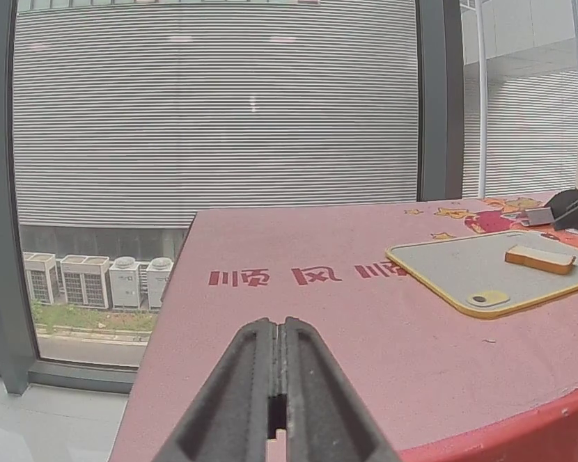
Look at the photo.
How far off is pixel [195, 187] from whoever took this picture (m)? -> 1.148m.
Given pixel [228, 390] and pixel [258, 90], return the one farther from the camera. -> Pixel [258, 90].
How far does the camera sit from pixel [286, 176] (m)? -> 1.180m.
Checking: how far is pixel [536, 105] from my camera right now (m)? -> 1.217m.
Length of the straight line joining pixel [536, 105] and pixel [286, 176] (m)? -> 1.029m.
